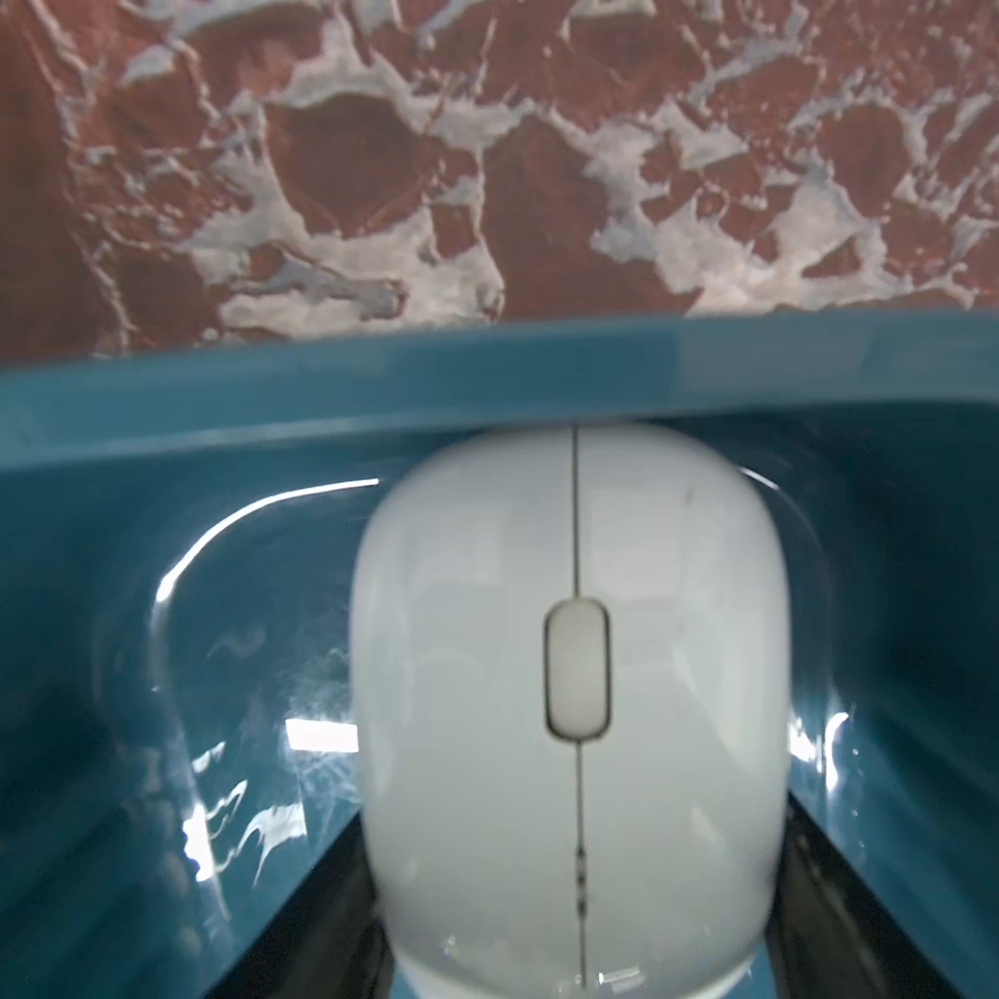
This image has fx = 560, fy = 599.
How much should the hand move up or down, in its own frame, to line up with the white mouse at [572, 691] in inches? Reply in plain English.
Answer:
For the arm to point straight at the white mouse at [572, 691], its up/down shift in the gripper's own frame is 1.5 inches up.
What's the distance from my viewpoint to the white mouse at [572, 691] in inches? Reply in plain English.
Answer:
In camera coordinates, the white mouse at [572, 691] has a depth of 2.7 inches.
